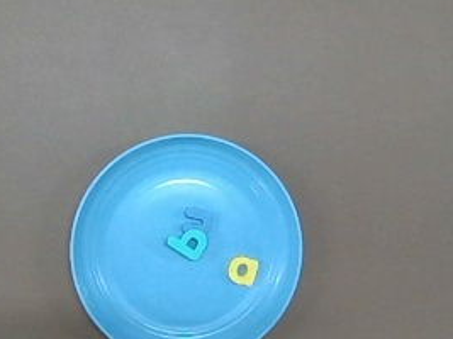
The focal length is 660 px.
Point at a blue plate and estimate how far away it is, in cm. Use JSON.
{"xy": [177, 309], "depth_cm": 57.6}
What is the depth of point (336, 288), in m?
0.59
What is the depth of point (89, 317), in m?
0.58
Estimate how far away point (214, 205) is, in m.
0.58
